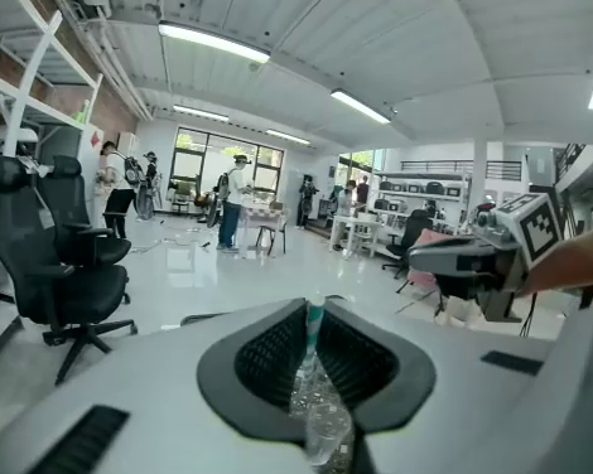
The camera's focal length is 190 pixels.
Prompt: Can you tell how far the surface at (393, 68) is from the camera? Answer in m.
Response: The camera is 1.677 metres from the surface at (393, 68).

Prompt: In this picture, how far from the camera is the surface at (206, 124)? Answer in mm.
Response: Estimated at 4499 millimetres.

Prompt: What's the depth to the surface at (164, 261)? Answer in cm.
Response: 228.8 centimetres, roughly.

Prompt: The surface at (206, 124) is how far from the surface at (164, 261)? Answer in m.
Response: Around 4.159 metres.

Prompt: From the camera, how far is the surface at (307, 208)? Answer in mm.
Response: Somewhere near 5126 millimetres.

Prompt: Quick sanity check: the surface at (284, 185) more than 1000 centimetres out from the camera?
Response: No.

